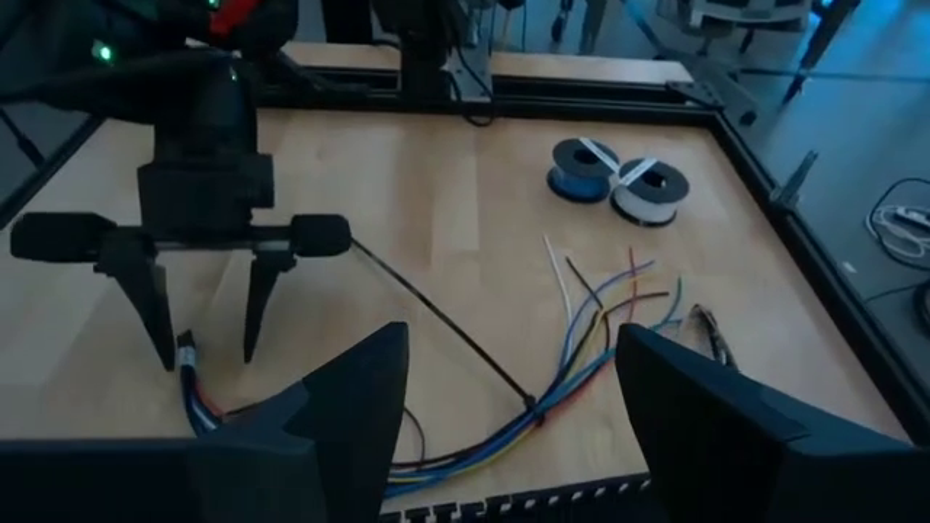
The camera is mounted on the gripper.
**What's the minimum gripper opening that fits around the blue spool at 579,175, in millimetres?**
55

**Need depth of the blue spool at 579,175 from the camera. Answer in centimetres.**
45.9

